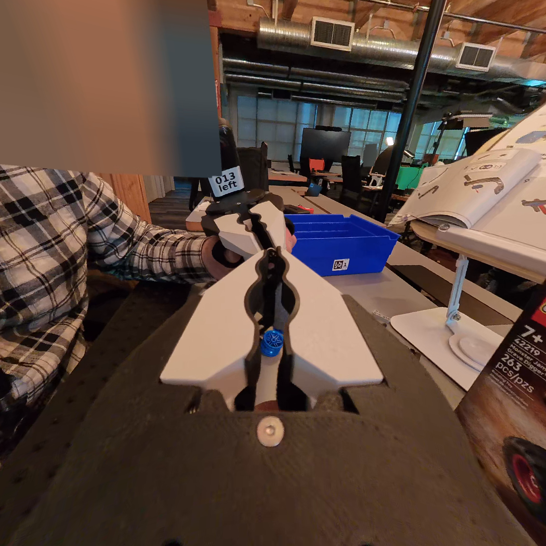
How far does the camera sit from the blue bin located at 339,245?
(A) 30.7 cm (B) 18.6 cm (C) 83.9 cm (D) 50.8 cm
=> (D)
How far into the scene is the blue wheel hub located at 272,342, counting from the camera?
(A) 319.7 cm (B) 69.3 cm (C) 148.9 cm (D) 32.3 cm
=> (D)
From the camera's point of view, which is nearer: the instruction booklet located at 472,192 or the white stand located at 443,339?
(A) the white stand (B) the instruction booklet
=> (B)
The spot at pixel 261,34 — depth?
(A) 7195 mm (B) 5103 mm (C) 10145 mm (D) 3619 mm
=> (D)
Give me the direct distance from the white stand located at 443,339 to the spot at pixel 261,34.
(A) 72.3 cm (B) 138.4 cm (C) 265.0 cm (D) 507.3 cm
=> (D)
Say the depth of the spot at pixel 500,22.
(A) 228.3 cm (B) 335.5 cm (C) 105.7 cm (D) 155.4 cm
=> (B)
